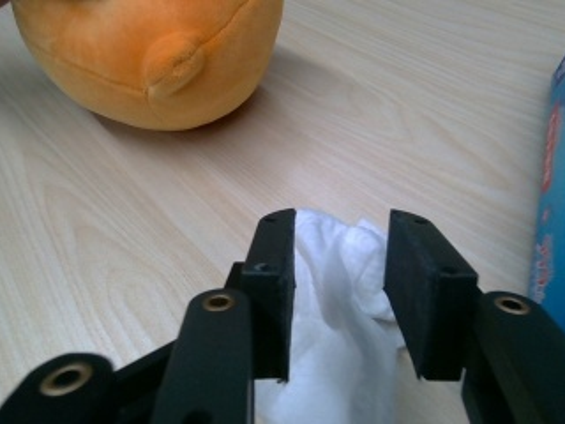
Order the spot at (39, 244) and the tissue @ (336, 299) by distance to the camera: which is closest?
The tissue @ (336, 299).
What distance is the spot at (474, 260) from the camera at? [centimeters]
16.4 centimeters.
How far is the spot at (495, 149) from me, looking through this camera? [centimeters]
20.3 centimeters.
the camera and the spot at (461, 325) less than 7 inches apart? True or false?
True.
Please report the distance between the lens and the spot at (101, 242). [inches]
7.7 inches.
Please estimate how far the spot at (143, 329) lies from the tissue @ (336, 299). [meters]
0.083 meters.
